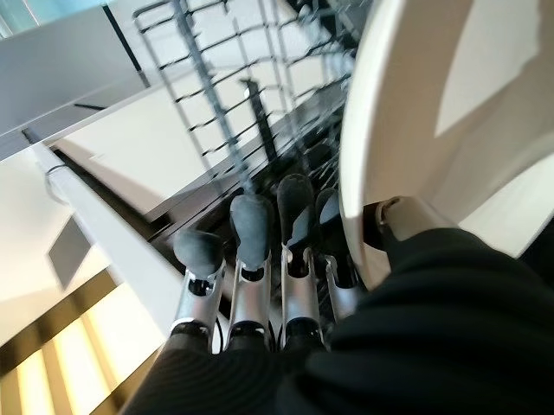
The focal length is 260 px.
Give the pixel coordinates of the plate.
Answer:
(450, 129)

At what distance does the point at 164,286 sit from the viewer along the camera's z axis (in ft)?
0.752
